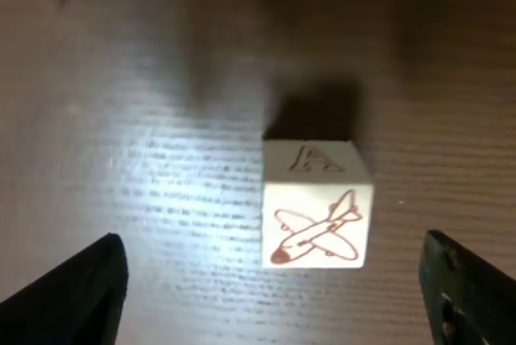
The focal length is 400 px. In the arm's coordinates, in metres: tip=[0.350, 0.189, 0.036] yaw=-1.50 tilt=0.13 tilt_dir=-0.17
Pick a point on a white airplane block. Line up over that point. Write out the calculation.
White airplane block: at (315, 214)
Spot straight below the gripper: (263, 226)
Error right in the image ~ 0.014 m
Error up in the image ~ 0.004 m
Image right, in the arm's axes = (cos(yaw), sin(yaw)) = (cos(-1.50), sin(-1.50)) = (0.071, -0.997)
Image up, in the arm's axes = (-sin(yaw), cos(yaw)) = (0.997, 0.071)
Move = error right * image right + error up * image up = 0.014 * (0.071, -0.997) + 0.004 * (0.997, 0.071) = (0.005, -0.014) m
Goal = tip + move = (0.350, 0.189) + (0.005, -0.014) = (0.355, 0.175) m
Distance to move = sqrt(0.005**2 + (-0.014)**2) = 0.015 m
Already lined up (within 0.02 m)? 0.015 < 0.02, so yes
